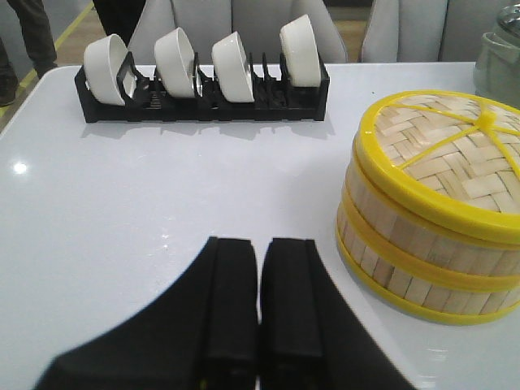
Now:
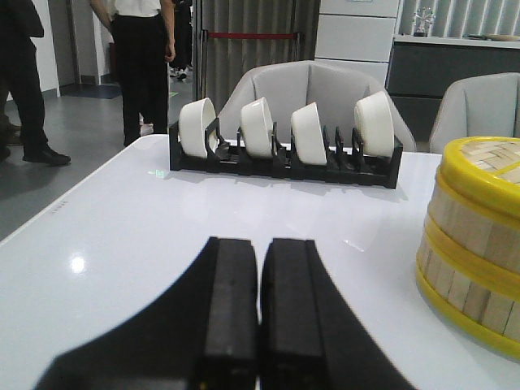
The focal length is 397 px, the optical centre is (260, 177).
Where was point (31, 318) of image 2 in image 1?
out of view
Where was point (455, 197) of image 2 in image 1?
[366, 183]
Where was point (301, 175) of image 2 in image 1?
[229, 115]
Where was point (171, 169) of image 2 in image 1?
[88, 121]
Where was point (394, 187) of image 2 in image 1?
[322, 119]
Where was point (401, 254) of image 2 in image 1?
[325, 207]
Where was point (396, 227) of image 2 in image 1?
[321, 172]
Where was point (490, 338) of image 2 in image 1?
[393, 299]
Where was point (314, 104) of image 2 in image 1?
[234, 34]
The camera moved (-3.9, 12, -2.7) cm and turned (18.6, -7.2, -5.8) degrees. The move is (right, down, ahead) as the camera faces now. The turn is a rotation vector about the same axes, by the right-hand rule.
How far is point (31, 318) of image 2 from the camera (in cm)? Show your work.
Match in image 1: out of view, so can't triangulate
Depth by eye: about 36.5 cm
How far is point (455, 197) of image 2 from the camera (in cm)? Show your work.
Match in image 1: (366, 183)
Lens distortion: small
Without the rotation = (366, 183) rotated by (-18.6, 7.2, 5.8) degrees = (423, 336)
Shift in y = 336 - 197 = 139 px
Pixels from centre = 336 - 177 = 159 px
Depth = (focal length * move down - pixels from centre * move ahead) / shift = (397 * 12 - 159 * (-2.7)) / 139 = (4764 - (-429.3)) / 139 = 5193.3 / 139 = 37.4 cm
